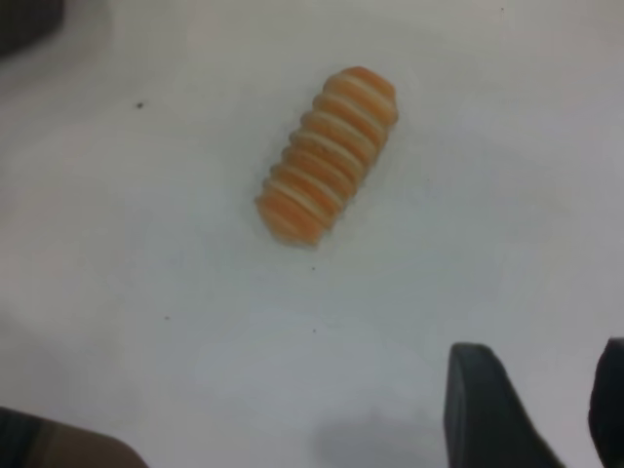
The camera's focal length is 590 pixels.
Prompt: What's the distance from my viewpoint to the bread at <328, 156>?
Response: 0.416m

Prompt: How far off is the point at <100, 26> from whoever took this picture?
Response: 0.489m

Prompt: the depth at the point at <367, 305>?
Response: 0.431m

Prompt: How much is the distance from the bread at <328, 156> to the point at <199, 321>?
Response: 0.149m

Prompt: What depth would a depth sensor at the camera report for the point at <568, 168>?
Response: 0.465m

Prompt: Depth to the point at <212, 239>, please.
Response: 0.442m

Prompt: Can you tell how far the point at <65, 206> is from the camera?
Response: 0.446m

